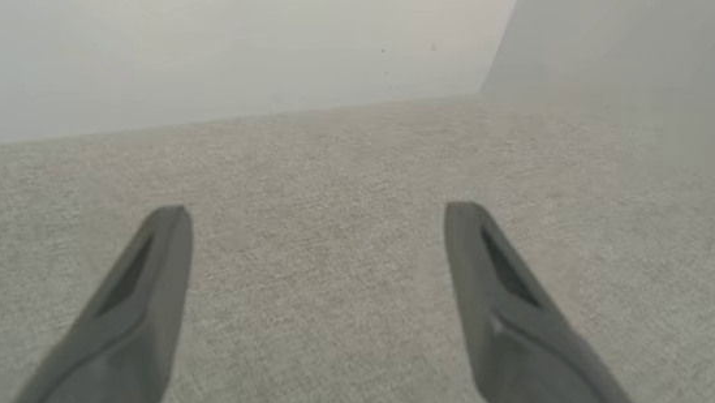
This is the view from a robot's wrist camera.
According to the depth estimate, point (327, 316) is 20.2 cm from the camera.
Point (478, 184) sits 29.9 cm from the camera.
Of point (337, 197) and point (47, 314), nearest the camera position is point (47, 314).
